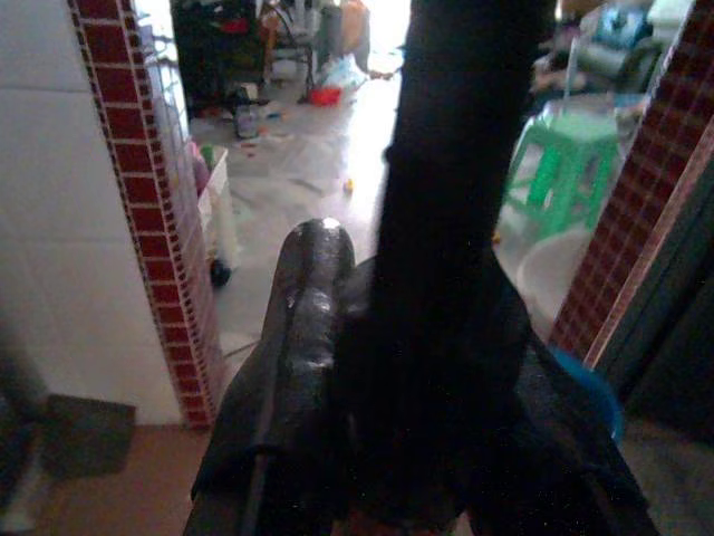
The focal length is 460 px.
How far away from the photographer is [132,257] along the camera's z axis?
76.8cm

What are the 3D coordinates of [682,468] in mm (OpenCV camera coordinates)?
(718, 457, 1015)

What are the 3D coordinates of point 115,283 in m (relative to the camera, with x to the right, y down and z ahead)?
(-0.427, 0.035, 0.799)

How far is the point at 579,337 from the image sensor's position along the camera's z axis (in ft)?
3.575

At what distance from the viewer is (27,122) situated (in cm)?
63.6

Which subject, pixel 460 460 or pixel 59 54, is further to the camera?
pixel 59 54

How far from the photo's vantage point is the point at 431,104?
53mm

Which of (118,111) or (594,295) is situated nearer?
(118,111)

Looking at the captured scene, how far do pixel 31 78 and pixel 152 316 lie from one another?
0.416 metres

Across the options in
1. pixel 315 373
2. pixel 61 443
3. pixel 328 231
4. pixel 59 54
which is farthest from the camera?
pixel 61 443

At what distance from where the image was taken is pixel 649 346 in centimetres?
101.5

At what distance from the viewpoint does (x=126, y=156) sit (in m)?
0.663

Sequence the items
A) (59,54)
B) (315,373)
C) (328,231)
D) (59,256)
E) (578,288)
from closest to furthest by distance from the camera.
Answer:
1. (315,373)
2. (328,231)
3. (59,54)
4. (59,256)
5. (578,288)

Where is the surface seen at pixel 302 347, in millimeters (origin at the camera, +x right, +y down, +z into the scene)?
(-8, 12, 65)

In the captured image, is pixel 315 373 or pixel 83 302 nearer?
pixel 315 373

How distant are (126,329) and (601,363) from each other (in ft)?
3.370

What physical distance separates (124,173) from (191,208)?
0.167 meters

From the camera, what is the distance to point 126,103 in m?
0.620

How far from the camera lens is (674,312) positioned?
0.953m

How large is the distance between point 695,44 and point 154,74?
885 millimetres

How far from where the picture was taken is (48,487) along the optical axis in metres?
0.881

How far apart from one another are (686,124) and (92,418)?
1.273 meters

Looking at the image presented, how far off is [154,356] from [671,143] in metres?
1.055
